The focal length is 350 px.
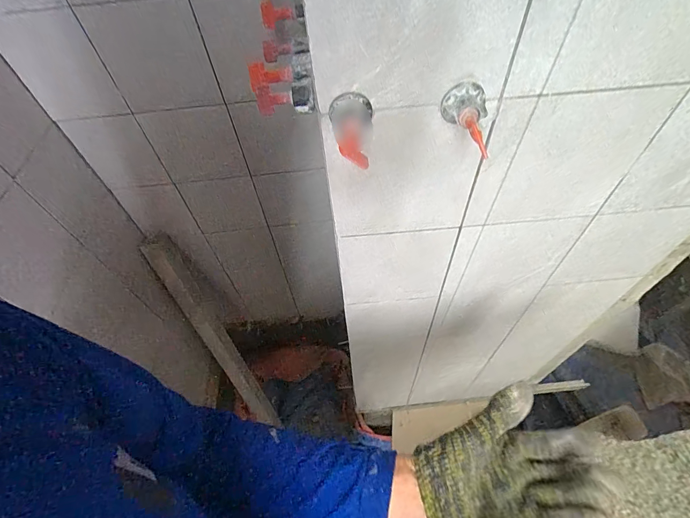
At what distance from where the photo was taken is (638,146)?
311mm

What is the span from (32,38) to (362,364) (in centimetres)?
71.0

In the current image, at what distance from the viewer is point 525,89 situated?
0.857 ft

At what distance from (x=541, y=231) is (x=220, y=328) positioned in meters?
0.90

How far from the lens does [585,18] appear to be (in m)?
0.23

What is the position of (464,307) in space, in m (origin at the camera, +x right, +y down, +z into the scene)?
(0.184, 0.075, 0.547)

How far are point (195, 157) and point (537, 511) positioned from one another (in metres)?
0.69

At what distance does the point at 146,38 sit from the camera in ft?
1.46

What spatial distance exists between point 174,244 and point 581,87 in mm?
811

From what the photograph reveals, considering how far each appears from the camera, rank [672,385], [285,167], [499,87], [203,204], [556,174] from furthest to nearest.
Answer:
[672,385]
[203,204]
[285,167]
[556,174]
[499,87]

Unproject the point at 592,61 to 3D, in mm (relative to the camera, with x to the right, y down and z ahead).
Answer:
(174, -139, 247)

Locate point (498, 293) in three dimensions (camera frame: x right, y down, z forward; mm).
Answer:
(224, 51, 516)

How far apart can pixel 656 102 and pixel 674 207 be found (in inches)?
6.65

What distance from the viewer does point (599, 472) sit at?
0.32 meters

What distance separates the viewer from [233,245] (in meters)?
0.86

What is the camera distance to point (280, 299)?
106.9 centimetres

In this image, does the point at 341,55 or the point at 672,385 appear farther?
the point at 672,385

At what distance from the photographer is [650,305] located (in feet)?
4.20

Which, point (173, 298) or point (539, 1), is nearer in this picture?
point (539, 1)

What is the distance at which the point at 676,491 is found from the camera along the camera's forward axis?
72.5 cm

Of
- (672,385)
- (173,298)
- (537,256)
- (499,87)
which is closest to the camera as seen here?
(499,87)

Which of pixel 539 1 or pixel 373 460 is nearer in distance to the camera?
pixel 539 1

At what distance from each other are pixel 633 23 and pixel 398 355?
0.58 meters
